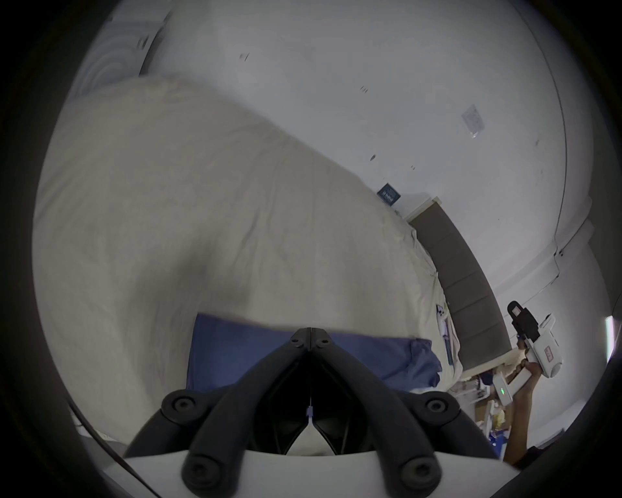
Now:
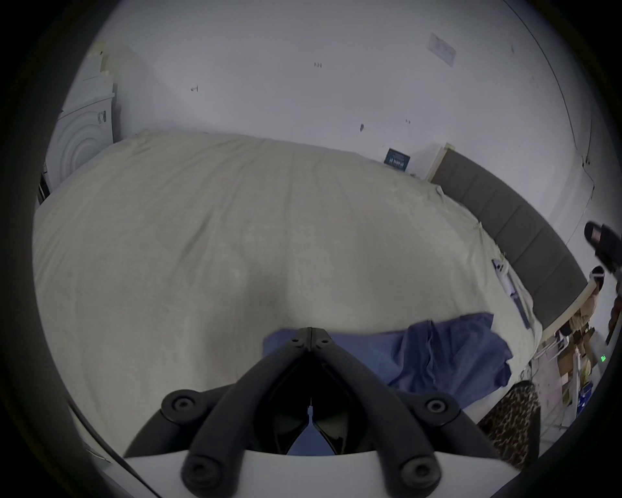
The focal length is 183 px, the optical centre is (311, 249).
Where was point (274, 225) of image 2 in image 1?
[304, 238]
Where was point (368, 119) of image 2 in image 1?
[380, 153]
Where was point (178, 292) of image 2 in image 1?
[238, 280]
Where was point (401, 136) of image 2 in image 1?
[400, 178]
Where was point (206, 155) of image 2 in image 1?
[243, 136]
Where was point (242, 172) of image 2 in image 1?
[277, 173]
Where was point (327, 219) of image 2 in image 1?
[336, 243]
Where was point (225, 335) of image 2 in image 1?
[276, 320]
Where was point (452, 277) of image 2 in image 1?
[405, 309]
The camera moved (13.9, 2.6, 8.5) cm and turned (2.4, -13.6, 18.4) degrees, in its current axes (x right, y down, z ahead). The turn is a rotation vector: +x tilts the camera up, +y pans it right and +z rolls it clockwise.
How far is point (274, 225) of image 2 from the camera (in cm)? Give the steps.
In image 1: (304, 238)
Lens distortion: small
With the camera's turn undone = (304, 238) rotated by (-2.4, 13.6, -18.4) degrees = (345, 241)
Parallax in x = 345 - 274 = 71 px
Pixels from centre = 345 - 311 = 34 px
Depth = (focal length * move right - pixels from centre * move ahead) / parallax = (183 * 13.9 - 34 * 8.5) / 71 = (2543.7 - 289) / 71 = 2254.7 / 71 = 31.8 cm
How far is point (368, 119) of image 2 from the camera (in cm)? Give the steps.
In image 1: (380, 153)
Lens distortion: too large to triangulate
Depth ~ 85.1 cm
